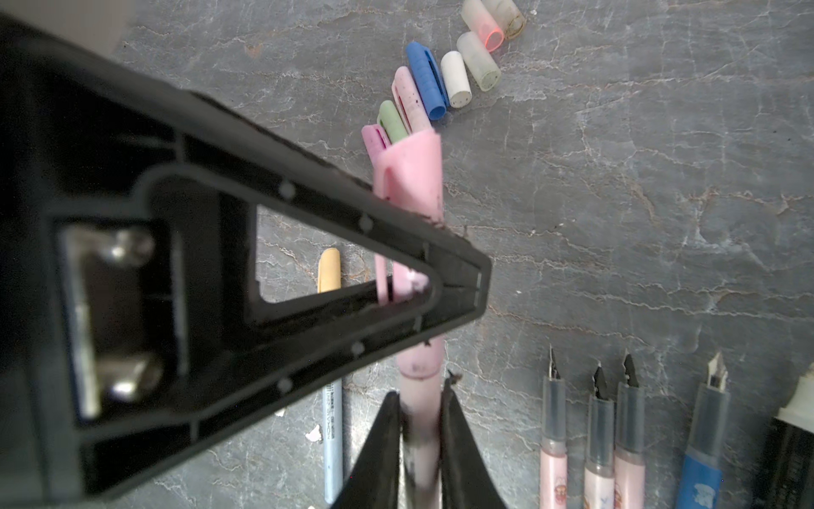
Operator: Sideways and up-down adjustment to point the claw at the pink pen @ x=552, y=446 (m)? A rough figure will do. Tell me briefly.
Robot: Move 0.07 m to the right and 0.06 m down.
Operator: Relative to the gripper, is the pale blue pen @ x=329, y=272 on the left?
Robot: yes
Operator: Determine the axial distance between the fingertips and the pink pen @ x=552, y=446. Use m. A rough figure will do. Tell me briefly.
Robot: 0.02 m more.
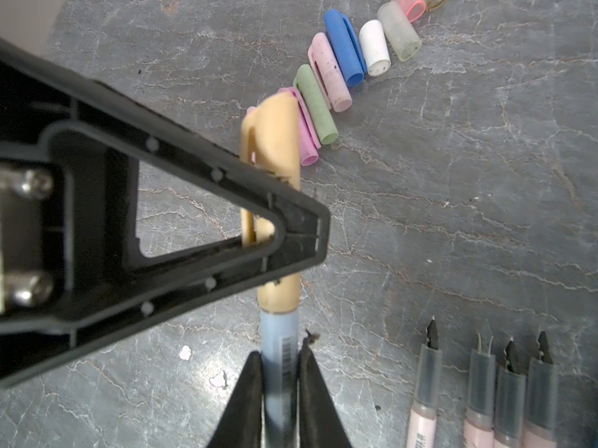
Operator: Sideways and up-down adjustment to point the claw at the pale pink pen @ x=477, y=426 (m)? A rough figure will do. Tell me briefly.
Robot: Move 0.10 m to the right and 0.06 m down.
